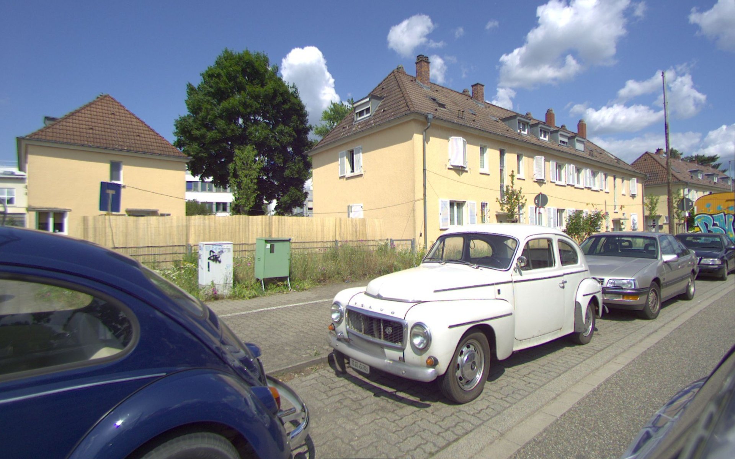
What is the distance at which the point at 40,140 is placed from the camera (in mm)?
19706

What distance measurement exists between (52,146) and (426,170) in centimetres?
1971

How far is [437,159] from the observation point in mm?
17379

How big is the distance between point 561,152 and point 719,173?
133ft

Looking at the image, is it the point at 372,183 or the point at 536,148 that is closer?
the point at 372,183

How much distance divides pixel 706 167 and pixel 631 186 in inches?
1199

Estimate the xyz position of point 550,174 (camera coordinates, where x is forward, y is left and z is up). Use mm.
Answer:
(23650, -11705, 3032)

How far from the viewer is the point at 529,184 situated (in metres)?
22.1

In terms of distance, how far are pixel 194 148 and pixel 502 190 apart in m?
19.0

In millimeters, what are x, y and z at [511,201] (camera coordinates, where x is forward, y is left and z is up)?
(17797, -6964, 1091)

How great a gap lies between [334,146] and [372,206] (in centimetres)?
474

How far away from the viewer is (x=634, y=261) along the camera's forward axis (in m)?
6.53

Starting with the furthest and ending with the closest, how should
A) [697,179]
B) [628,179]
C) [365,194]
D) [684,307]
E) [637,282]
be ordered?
[697,179] → [628,179] → [365,194] → [684,307] → [637,282]

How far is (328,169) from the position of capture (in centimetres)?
2202

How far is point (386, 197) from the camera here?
18.0 metres

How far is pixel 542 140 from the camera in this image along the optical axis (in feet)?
79.2

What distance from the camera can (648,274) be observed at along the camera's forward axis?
6117 mm

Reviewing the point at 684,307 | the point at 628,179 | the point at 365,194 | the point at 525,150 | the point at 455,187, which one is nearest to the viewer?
the point at 684,307

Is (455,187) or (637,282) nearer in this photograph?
(637,282)

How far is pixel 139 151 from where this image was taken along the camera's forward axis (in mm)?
22734

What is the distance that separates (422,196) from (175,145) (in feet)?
63.1

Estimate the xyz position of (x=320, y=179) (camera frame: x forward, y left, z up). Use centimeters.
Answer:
(2267, 247, 265)

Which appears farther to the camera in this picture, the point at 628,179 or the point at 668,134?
the point at 628,179
